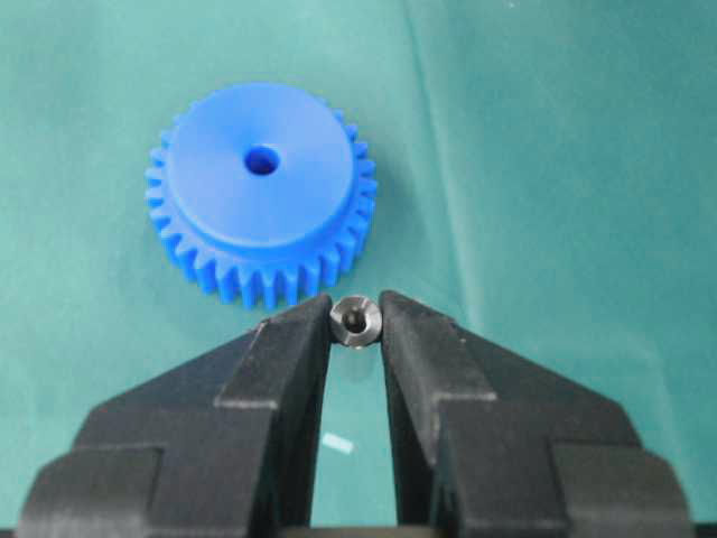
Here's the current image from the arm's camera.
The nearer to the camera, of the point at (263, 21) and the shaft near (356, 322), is the shaft near (356, 322).
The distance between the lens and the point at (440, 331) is twelve centimetres.
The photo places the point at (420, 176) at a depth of thirty centimetres.
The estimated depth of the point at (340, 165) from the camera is twenty-five centimetres.
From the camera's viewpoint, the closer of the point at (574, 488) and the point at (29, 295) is the point at (574, 488).
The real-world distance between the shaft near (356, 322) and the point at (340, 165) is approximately ten centimetres.
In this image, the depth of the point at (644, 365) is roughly twenty-seven centimetres.
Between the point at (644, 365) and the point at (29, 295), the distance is twenty-three centimetres.
